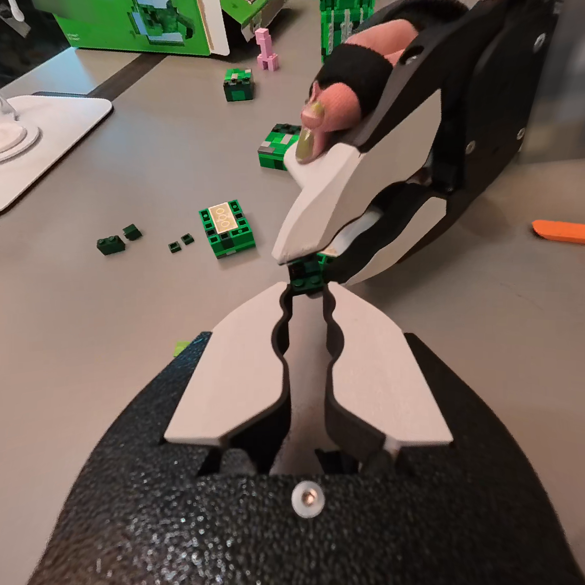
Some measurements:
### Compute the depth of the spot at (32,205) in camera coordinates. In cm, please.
Approximately 27.8cm.

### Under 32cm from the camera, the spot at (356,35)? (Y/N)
Y.

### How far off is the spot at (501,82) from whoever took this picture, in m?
Approximately 0.119m.

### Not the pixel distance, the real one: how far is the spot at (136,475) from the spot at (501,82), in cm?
Approximately 18.6cm.

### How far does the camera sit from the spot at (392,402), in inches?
Approximately 2.7in.

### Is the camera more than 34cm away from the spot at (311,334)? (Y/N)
N.

